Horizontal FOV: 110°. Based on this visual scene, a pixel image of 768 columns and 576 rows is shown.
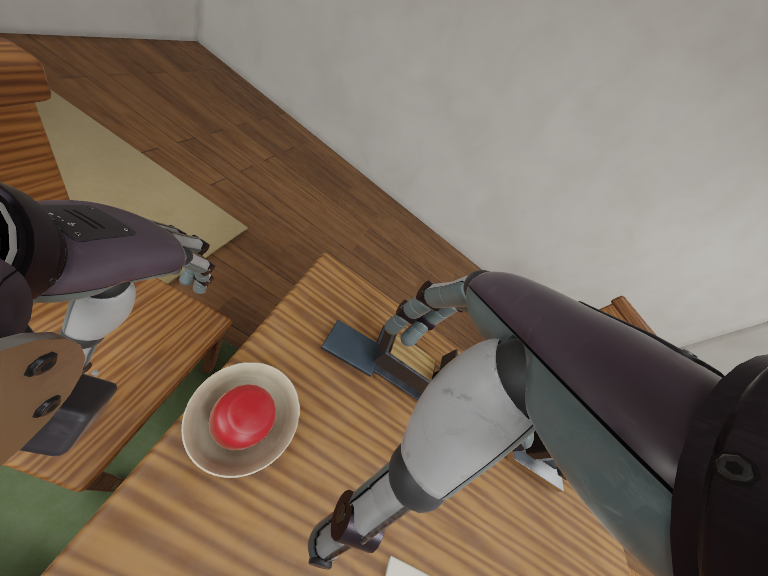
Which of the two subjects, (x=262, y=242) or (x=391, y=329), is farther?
(x=262, y=242)

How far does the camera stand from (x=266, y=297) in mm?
1417

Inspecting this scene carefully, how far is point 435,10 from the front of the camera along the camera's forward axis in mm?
1786

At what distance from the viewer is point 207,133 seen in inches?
71.72

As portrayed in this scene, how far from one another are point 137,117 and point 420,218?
2187mm

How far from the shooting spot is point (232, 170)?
176.4 centimetres

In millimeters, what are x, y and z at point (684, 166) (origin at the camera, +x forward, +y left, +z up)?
(1895, -2114, 855)

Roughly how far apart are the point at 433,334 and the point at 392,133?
2.087 metres

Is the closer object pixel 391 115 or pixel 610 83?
pixel 610 83

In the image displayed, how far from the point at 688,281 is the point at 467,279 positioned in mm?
3439

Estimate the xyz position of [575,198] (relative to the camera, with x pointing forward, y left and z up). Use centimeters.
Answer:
(222.1, -157.9, 73.8)

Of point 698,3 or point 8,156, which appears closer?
point 8,156

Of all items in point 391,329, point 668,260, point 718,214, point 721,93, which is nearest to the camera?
point 391,329

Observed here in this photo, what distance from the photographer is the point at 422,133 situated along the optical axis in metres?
2.263

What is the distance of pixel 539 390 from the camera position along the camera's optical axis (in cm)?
6.4

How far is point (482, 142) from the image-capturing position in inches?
85.56

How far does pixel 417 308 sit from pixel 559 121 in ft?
8.121

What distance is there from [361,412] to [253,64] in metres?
2.999

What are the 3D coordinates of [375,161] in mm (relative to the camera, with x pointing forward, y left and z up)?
(2529, 80, 1188)

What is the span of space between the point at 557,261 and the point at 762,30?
1655 millimetres

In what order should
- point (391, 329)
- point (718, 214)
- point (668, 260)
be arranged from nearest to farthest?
point (391, 329) < point (718, 214) < point (668, 260)

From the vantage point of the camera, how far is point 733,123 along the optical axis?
1.699 m

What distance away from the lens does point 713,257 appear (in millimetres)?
2187
